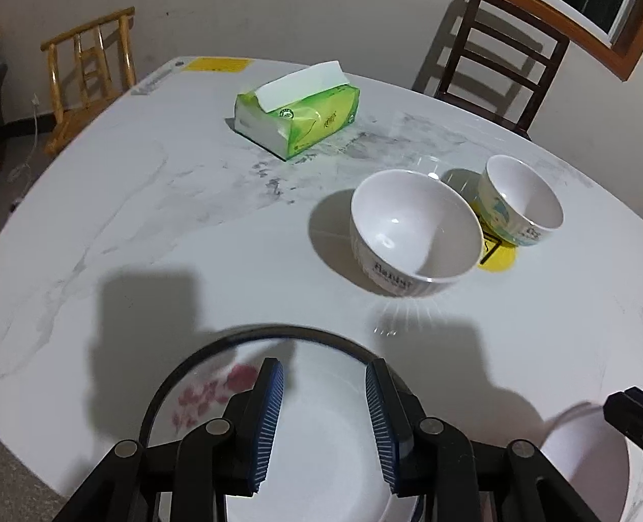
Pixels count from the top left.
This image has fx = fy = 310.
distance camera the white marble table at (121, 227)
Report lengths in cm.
27.7 centimetres
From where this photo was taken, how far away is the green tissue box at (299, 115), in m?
0.318 metres
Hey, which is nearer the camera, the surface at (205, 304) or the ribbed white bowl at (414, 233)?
the surface at (205, 304)
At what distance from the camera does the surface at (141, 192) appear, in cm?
30.5 centimetres
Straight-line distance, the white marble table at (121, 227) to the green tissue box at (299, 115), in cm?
22.4 centimetres
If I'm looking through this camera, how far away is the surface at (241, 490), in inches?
2.4 inches
